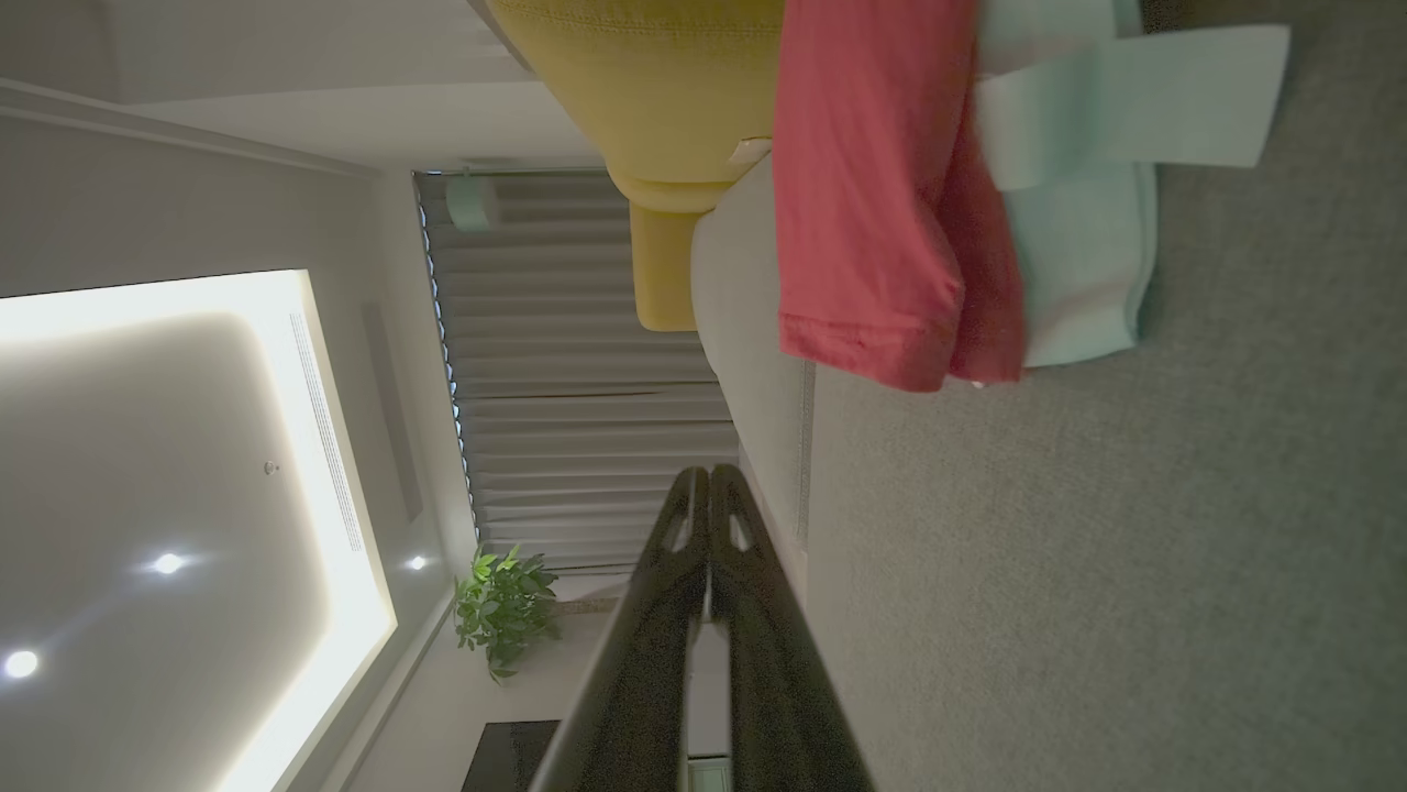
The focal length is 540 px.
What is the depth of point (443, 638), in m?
3.849
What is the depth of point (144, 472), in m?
2.003
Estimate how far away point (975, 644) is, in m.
0.200
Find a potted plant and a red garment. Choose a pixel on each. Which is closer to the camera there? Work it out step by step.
Potted plant: at (506, 617), depth: about 352.0 cm
Red garment: at (896, 254), depth: about 16.1 cm
Compare the depths: 16.1 < 352.0
Closer: red garment
